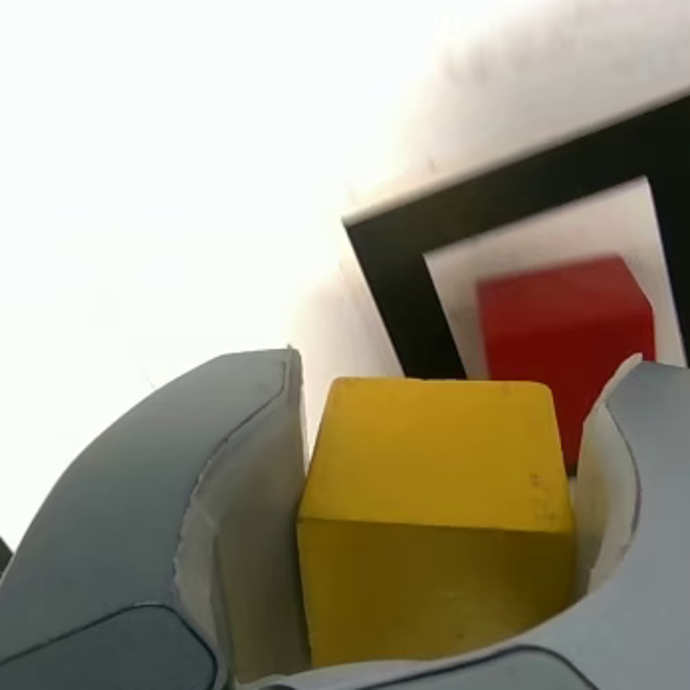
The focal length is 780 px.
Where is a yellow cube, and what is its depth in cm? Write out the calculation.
Pixel: (437, 546)
Edges: (299, 525), (570, 505)
Size in pixels = sqrt((570 - 299)^2 + (525 - 505)^2) = 272 px
True size ≈ 3.8 cm
Depth = focal length * true size / size in pixels = 780 * 3.8 / 272 = 10.9 cm
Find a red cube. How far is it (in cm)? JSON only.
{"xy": [560, 328], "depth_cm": 18.6}
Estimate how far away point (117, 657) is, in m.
0.071
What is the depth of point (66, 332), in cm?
24.8
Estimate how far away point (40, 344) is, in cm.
25.2
